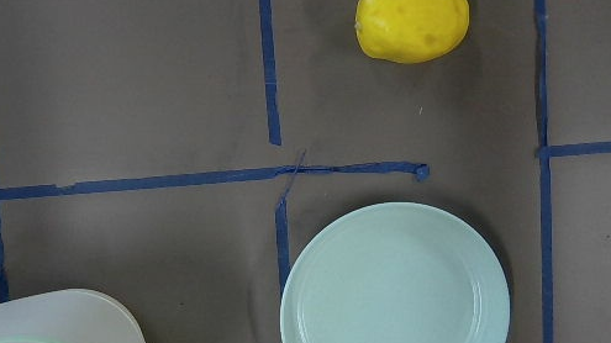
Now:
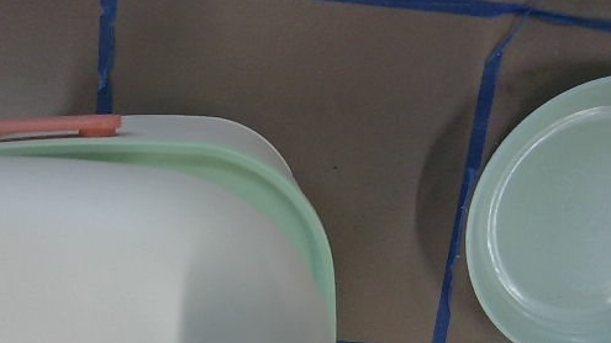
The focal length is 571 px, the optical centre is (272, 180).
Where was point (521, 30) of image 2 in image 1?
[295, 183]
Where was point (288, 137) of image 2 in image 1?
[141, 288]
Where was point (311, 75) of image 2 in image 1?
[149, 242]
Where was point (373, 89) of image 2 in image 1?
[197, 243]
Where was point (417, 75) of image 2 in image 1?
[227, 228]
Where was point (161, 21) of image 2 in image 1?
[33, 223]
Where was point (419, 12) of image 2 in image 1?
[217, 184]
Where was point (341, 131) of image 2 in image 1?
[180, 277]
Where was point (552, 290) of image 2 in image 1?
out of view
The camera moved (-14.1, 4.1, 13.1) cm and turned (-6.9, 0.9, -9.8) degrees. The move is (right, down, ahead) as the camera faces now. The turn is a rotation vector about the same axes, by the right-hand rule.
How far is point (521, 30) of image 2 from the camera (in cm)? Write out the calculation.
Match in image 1: (295, 183)
Lens distortion: small
With the camera's turn undone = (295, 183) rotated by (6.9, -0.9, 9.8) degrees = (291, 117)
Disparity in x = 291 - 521 = -230 px
Pixels from centre = 291 - 272 = 19 px
Depth = (focal length * move right - pixels from centre * move ahead) / disparity = (571 * (-14.1) - 19 * 13.1) / (-230) = (-8051.1 - 248.9) / (-230) = -8300 / (-230) = 36.1 cm
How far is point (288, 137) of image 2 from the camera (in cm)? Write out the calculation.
Match in image 1: (141, 288)
Lens distortion: small
With the camera's turn undone = (141, 288) rotated by (6.9, -0.9, 9.8) degrees = (123, 194)
Disparity in x = 123 - 288 = -165 px
Pixels from centre = 123 - 272 = -149 px
Depth = (focal length * move right - pixels from centre * move ahead) / disparity = (571 * (-14.1) - (-149) * 13.1) / (-165) = (-8051.1 - (-1951.9)) / (-165) = -6099.2 / (-165) = 37.0 cm
